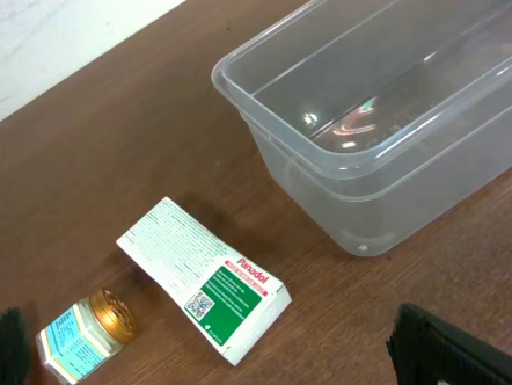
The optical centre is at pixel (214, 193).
Give the coordinates of the small gold-capped jar relative to where the fingertips meet when the gripper is closed, in centimeters, camera axes x right, y down, z forward.
Answer: (-7.2, 4.8, 12.8)
